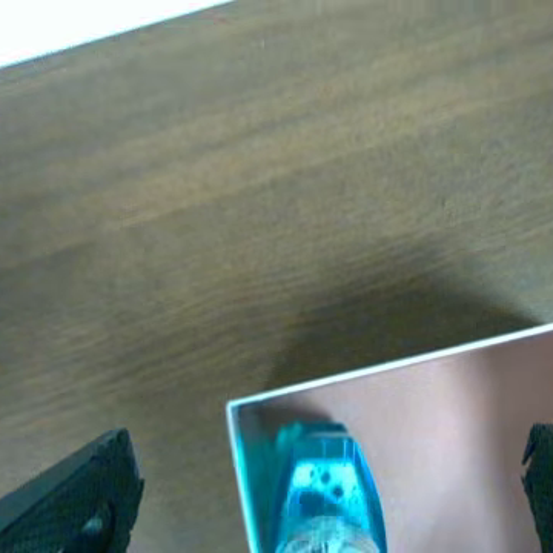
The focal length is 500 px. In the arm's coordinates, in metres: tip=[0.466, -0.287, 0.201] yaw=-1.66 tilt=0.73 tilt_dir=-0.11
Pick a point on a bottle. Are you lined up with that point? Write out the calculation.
Bottle: at (329, 443)
Spot straight below the gripper: (331, 437)
Error right in the image ≈ -0.001 m
Error up in the image ≈ -0.001 m
Image right, in the arm's axes = (cos(yaw), sin(yaw)) = (cos(-1.66), sin(-1.66)) = (-0.089, -0.996)
Image up, in the arm's axes = (-sin(yaw), cos(yaw)) = (0.996, -0.089)
Move = error right × image right + error up × image up = -0.001 × (-0.089, -0.996) + (-0.001) × (0.996, -0.089) = (-0.001, 0.001) m
Target = tip + move = (0.466, -0.287) + (-0.001, 0.001) = (0.465, -0.286) m
Length of the move = √((-0.001)² + 0.001²) = 0.001 m
Lined up (within 0.02 m)? 0.001 < 0.02, so yes
